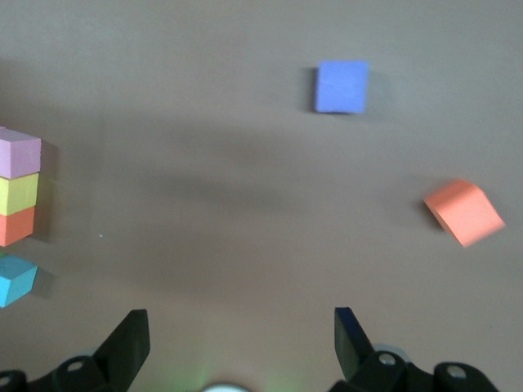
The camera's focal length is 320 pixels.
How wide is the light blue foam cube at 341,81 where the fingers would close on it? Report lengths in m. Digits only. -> 0.060
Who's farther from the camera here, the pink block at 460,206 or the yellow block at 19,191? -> yellow block
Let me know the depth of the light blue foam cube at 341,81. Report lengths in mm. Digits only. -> 386
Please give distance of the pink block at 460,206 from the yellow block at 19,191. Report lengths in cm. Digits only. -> 67.3
